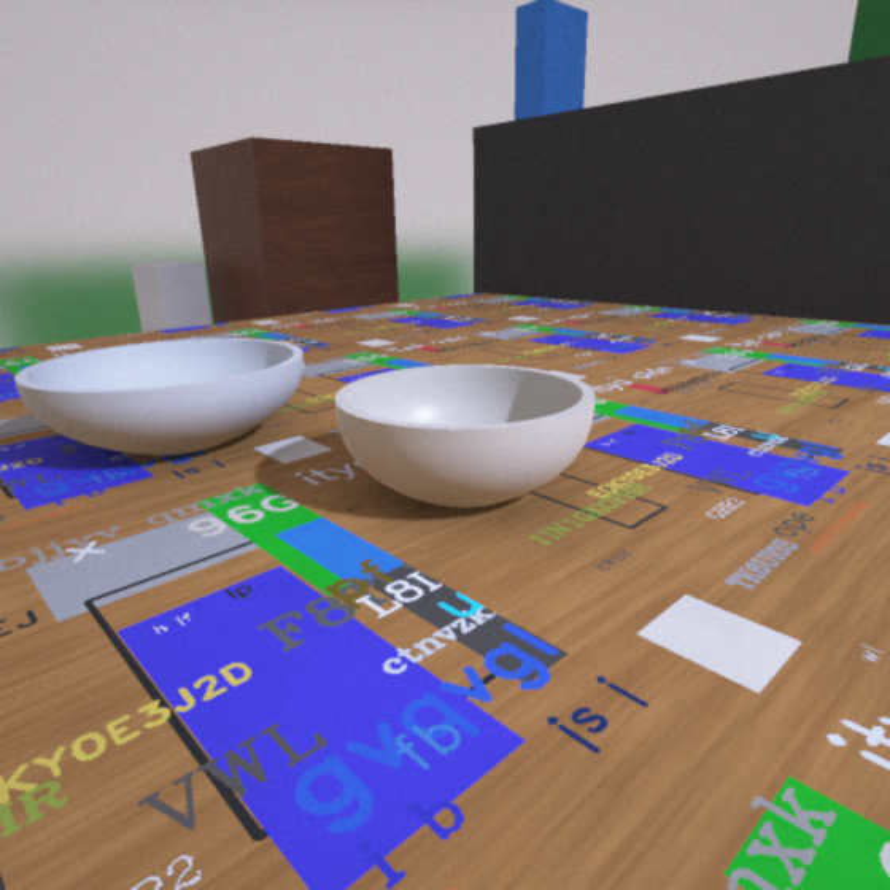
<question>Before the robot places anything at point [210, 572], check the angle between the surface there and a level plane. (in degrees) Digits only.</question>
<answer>0</answer>
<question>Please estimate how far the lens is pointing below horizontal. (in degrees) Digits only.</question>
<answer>19</answer>
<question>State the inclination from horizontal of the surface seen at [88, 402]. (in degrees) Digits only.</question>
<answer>85</answer>
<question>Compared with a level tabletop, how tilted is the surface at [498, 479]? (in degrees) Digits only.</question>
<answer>63</answer>
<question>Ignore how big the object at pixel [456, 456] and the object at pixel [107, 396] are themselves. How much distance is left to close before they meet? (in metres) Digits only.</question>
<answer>0.047</answer>
